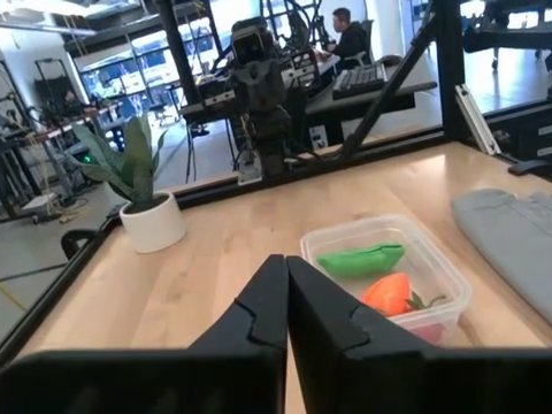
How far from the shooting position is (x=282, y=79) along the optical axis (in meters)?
0.546

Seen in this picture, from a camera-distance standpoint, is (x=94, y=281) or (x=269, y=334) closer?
(x=269, y=334)

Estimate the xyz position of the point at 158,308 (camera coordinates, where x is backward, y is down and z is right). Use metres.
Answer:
(-0.457, 0.128, -0.148)

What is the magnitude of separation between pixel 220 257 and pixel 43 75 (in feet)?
15.769

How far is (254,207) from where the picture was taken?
0.679 metres

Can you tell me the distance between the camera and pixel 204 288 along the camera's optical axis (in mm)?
477

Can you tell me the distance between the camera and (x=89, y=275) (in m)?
0.586

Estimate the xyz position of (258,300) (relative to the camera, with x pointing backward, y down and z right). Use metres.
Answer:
(-0.076, 0.019, -0.004)

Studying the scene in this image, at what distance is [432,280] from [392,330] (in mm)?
313

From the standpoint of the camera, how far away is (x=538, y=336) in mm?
300

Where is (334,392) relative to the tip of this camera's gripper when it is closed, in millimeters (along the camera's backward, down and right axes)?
(45, 12, 6)

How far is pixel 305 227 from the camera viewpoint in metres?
0.562

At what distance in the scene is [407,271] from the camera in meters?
0.404

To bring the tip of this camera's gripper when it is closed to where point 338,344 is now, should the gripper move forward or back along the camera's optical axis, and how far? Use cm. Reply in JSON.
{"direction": "back", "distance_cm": 4.8}

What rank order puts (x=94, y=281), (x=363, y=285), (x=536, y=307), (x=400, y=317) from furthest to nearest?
(x=94, y=281) → (x=363, y=285) → (x=536, y=307) → (x=400, y=317)

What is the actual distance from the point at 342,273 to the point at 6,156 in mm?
4291

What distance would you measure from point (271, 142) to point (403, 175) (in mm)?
248

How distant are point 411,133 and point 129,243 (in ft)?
1.960

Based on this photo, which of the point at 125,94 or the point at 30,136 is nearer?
the point at 30,136

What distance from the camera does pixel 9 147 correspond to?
3451 mm

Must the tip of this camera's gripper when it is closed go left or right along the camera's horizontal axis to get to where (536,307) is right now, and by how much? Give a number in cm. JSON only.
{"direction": "right", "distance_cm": 21.2}

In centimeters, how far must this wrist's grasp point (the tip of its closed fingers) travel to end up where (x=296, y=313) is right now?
2.2

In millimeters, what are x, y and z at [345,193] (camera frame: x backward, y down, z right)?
(-637, -22, 116)

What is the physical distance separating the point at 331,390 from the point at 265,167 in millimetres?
696

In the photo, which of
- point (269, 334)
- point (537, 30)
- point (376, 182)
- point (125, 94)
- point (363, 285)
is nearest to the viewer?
point (269, 334)

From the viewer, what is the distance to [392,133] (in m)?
0.823
